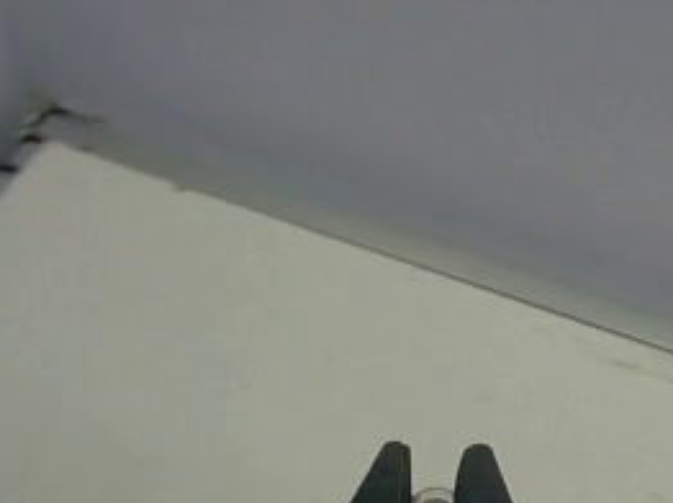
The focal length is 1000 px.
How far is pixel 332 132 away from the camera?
0.61 meters

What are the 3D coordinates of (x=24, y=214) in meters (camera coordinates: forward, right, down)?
(0.620, -0.179, -0.020)

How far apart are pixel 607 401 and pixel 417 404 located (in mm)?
107

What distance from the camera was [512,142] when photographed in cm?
55.7

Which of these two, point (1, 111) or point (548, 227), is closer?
point (548, 227)

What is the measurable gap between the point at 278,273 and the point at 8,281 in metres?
0.15

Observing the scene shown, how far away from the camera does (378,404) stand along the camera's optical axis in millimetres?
537

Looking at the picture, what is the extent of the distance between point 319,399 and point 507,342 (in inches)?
4.43

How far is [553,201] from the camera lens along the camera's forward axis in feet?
1.88

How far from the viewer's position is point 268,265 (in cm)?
59.9

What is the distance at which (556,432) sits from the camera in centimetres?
52.6

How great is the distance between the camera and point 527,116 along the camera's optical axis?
1.769ft

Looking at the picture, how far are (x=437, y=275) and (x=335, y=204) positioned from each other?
8.5cm

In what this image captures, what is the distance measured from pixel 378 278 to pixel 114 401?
0.16 meters

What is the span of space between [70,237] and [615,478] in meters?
0.34

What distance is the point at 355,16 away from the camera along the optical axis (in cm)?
54.6

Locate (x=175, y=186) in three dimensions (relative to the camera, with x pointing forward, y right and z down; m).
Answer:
(0.643, -0.096, -0.038)

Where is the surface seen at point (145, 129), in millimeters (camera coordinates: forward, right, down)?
(685, -121, -77)

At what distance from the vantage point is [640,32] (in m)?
0.47
